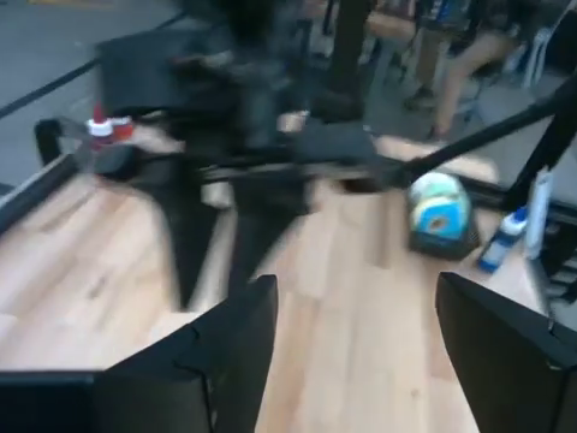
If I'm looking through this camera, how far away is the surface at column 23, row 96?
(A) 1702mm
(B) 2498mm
B
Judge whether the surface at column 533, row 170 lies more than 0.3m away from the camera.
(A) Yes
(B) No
A
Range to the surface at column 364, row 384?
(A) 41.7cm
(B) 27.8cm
A
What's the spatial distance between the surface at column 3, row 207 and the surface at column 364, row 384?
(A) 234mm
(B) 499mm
B
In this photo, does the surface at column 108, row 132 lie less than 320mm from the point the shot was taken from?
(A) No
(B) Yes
A
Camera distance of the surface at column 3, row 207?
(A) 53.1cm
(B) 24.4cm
A
